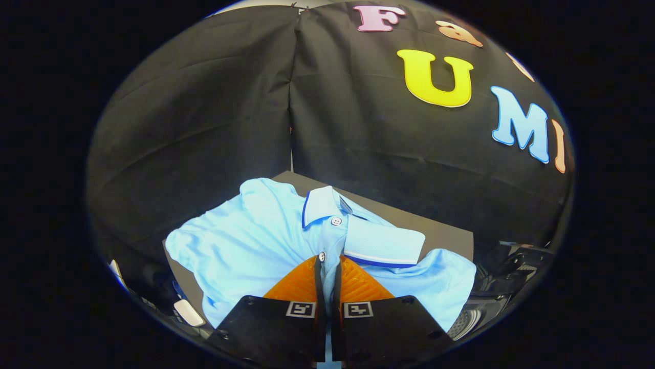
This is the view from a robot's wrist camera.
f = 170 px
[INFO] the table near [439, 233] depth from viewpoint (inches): 7.5
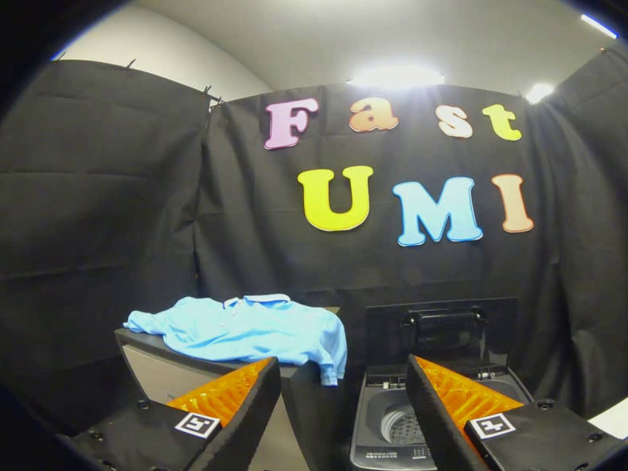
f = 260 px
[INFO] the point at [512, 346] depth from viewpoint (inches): 16.6
